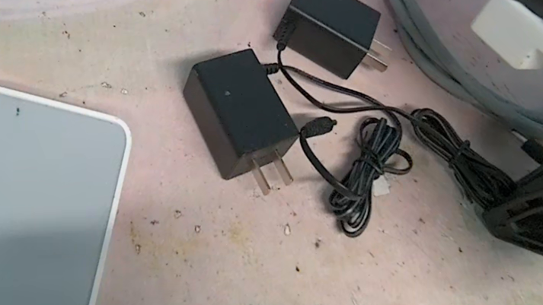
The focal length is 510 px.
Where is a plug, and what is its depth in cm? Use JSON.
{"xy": [326, 26], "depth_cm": 27.6}
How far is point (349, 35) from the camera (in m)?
0.277
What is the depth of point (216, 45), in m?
0.286
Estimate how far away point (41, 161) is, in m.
0.206
